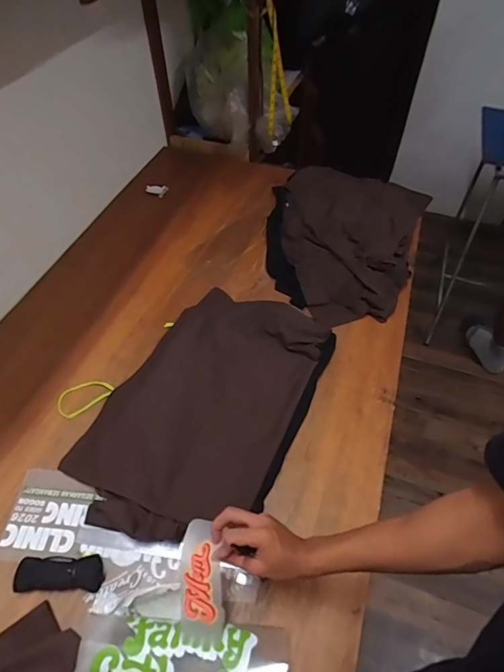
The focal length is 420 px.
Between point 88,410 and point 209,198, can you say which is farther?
point 209,198

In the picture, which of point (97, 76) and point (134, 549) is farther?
point (97, 76)

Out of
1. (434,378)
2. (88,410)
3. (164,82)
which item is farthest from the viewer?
(434,378)

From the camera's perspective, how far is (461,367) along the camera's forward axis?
192.0 centimetres

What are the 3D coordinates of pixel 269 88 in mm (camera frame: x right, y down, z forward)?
(53, -761, 1305)

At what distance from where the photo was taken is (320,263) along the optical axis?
3.443 ft

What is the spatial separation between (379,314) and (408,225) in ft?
1.263

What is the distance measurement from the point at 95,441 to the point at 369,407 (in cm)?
54.7

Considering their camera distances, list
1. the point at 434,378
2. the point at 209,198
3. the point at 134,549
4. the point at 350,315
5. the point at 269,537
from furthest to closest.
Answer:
the point at 434,378 → the point at 209,198 → the point at 350,315 → the point at 134,549 → the point at 269,537

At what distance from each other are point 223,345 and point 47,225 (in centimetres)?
119.2

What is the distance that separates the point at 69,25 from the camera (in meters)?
1.071

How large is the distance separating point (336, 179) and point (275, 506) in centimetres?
93.7

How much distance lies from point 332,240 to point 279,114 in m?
0.555

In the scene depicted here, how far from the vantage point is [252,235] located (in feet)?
4.017

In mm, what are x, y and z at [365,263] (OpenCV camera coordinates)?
(276, -176, 1027)

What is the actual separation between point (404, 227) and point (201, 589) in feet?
3.475

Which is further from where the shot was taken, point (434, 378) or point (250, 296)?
point (434, 378)

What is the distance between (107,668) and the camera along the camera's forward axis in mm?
535

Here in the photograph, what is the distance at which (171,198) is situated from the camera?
4.236ft

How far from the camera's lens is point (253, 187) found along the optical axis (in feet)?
4.250

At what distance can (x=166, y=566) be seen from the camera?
682 millimetres

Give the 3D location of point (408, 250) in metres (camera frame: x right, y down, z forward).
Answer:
(0.427, -0.233, 1.155)

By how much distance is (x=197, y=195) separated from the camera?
1.266m
